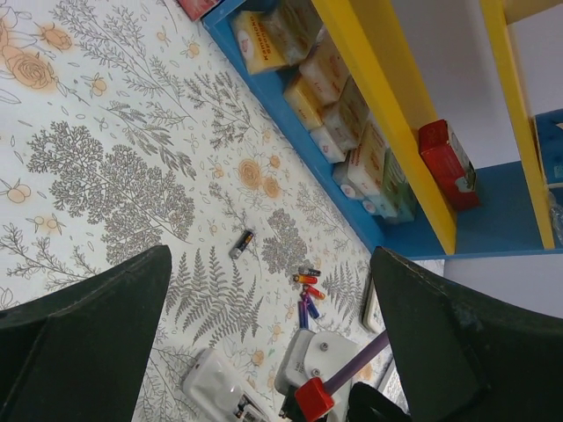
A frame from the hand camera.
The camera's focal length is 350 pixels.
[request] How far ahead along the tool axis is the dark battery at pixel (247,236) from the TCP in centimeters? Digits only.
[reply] 15.7
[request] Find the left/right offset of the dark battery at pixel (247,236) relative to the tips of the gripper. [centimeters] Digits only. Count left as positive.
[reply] +3.1
